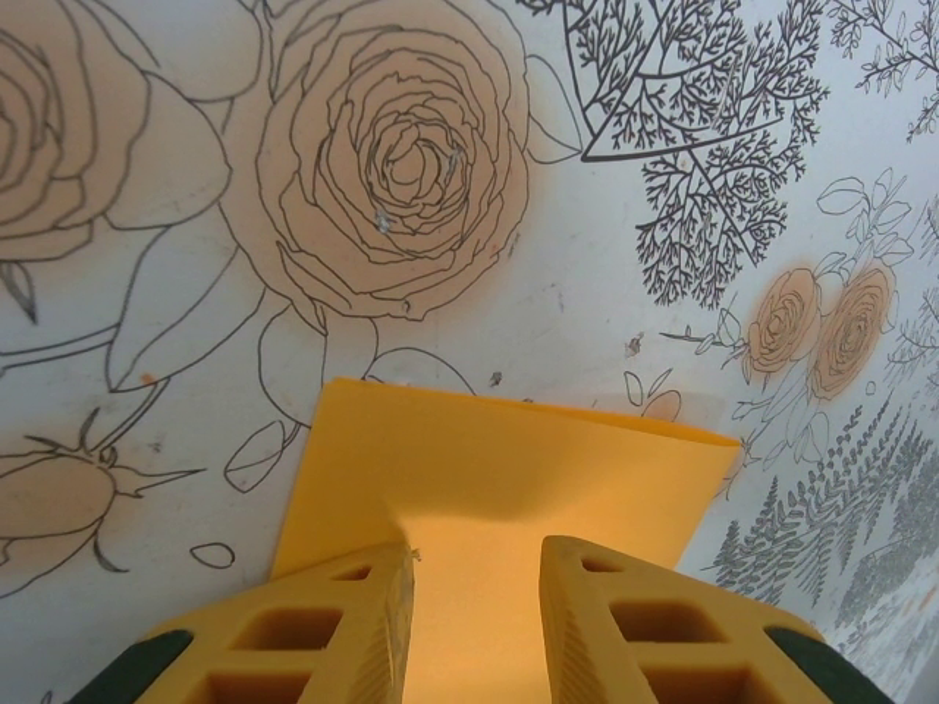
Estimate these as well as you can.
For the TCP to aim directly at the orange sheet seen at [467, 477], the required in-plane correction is 0.1 centimeters to the left and 1.5 centimeters up.
